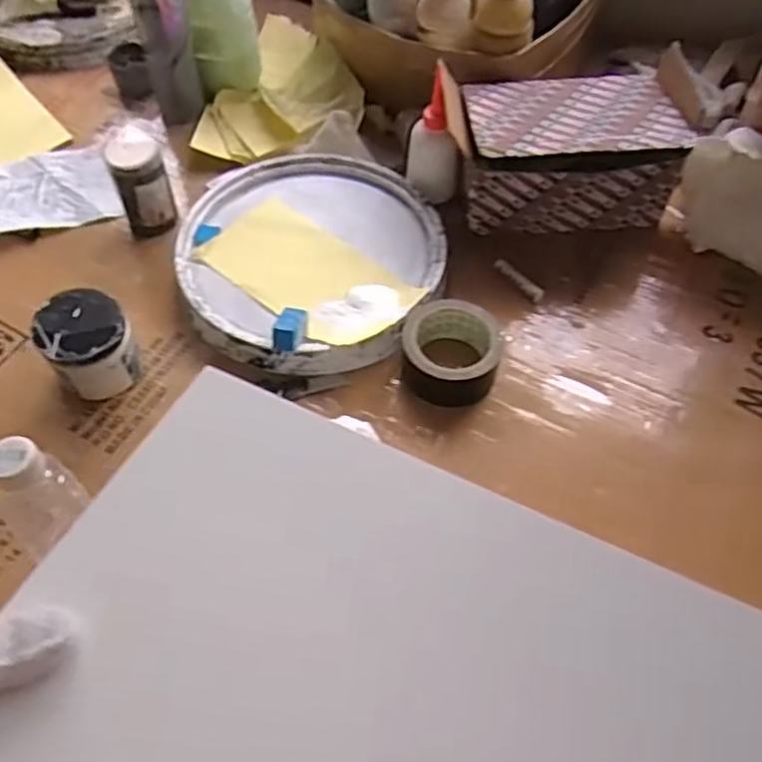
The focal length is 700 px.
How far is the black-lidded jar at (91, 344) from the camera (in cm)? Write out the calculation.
Edges: (50, 298), (130, 387)
Physical span ~ 12.0 cm
Span in pixels = sqrt((130 - 50)**2 + (387 - 298)**2) = 120 px
Depth = focal length * physical span / span in pixels = 700 * 12.0 / 120 = 70.0 cm
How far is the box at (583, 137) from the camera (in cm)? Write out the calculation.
Edges: (452, 137), (699, 137)
Physical span ~ 29.4 cm
Span in pixels = 699 - 452 = 247 px
Depth = focal length * physical span / span in pixels = 700 * 29.4 / 247 = 83.3 cm
